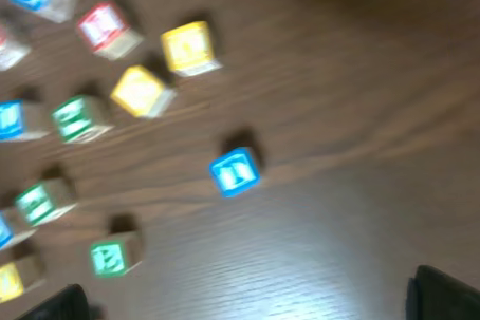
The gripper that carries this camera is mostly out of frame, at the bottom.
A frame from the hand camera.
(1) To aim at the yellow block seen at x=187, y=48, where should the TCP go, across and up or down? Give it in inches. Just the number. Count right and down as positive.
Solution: [-1.6, -2.1]
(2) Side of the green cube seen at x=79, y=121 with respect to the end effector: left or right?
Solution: left
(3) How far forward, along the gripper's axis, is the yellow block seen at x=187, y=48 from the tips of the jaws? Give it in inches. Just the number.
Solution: 8.2
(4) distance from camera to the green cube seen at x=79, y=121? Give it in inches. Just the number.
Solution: 11.3
